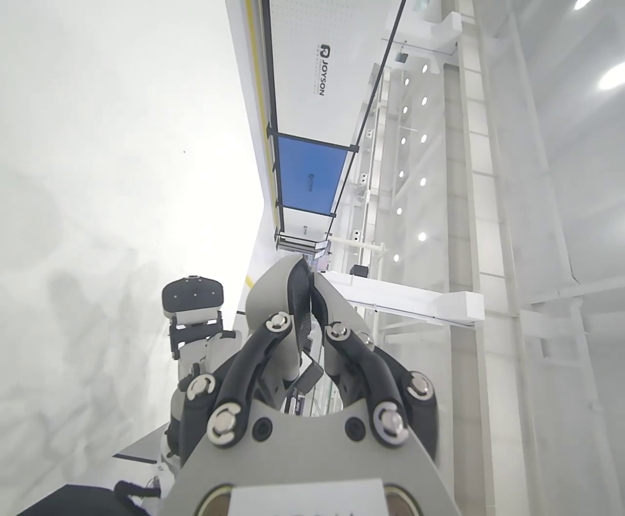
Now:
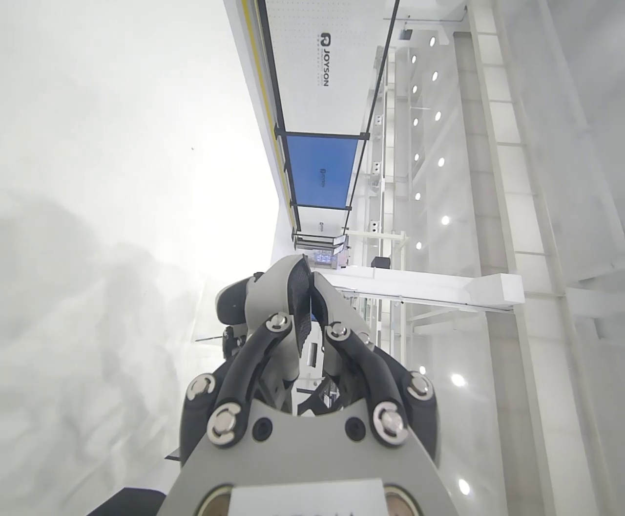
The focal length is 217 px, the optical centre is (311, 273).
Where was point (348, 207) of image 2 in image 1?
[333, 214]
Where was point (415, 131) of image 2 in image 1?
[402, 149]
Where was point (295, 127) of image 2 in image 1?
[288, 130]
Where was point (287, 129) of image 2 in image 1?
[279, 130]
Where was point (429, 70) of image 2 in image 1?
[419, 94]
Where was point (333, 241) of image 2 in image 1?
[315, 245]
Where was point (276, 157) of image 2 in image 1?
[266, 156]
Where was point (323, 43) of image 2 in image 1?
[322, 54]
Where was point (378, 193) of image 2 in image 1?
[363, 203]
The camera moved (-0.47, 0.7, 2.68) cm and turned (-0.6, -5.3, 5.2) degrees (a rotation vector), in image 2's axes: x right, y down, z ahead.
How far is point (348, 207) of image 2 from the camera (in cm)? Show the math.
Same point in image 1: (333, 214)
Lens distortion: small
With the camera's turn undone = (333, 214) rotated by (0.6, 5.3, -5.2) degrees = (348, 208)
Shift in y = 208 − 207 = 1 px, too small to triangulate
Depth ≈ 346.1 cm
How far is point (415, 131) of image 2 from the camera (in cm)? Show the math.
Same point in image 1: (402, 149)
Lens distortion: small
With the camera's turn undone = (402, 149) rotated by (0.6, 5.3, -5.2) degrees = (415, 132)
Shift in y = 132 − 131 = 1 px, too small to triangulate
Depth ≈ 617.0 cm
